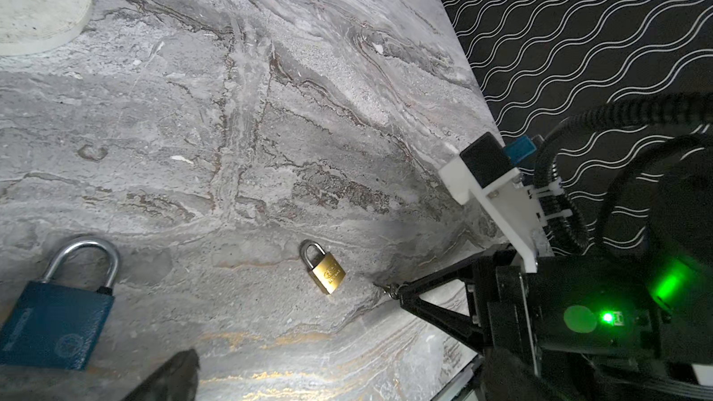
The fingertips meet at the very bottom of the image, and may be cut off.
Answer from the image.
From the jaws, how far left or right is the brass padlock near (x=328, y=273)? No need to be exact. Tell me briefly. Answer: Looks like 0.01 m left.
How far must I push the gripper forward so the fingertips line up with the blue padlock near (x=54, y=325)? No need to be exact. Tell me briefly. Answer: Roughly 0.05 m.
Give me the side offset to the blue padlock near (x=54, y=325), measured from the fingertips. No need to be exact. Tell me briefly. Answer: My estimate is 0.14 m left.
how far ahead along the gripper direction is the brass padlock near (x=328, y=273)
No need to be exact. Tell me briefly. Answer: Close to 0.14 m.
